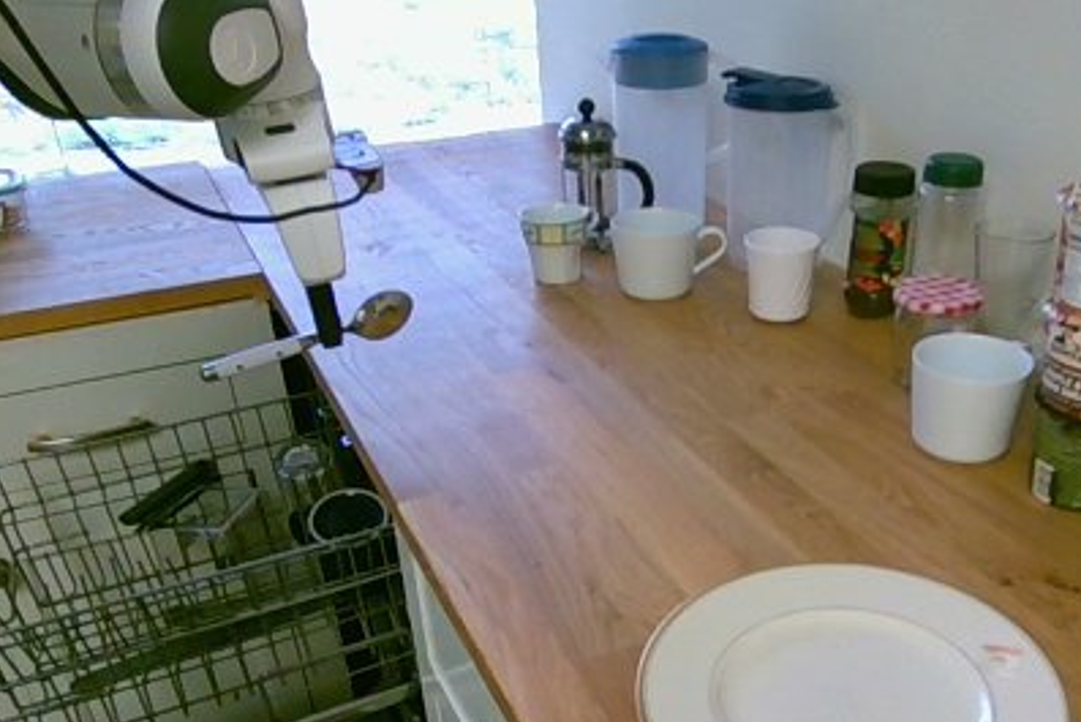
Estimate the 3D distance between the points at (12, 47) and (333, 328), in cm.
30.7
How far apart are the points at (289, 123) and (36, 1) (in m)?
0.168
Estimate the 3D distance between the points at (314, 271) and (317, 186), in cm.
6.2
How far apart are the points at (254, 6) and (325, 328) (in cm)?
28.1
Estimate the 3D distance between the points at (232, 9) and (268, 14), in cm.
3.8
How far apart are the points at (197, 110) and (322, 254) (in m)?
0.132
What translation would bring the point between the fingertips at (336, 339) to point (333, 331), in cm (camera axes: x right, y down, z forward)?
0.2, -0.5, -1.4
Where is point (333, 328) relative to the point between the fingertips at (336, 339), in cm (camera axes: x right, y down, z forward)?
0.3, -0.7, -1.6
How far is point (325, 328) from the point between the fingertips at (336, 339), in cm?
2.0
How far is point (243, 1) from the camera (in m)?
0.695
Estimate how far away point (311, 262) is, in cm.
79.5
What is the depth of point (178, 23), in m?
0.662
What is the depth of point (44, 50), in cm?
68.4
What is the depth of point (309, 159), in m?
0.767
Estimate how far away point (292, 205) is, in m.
0.774
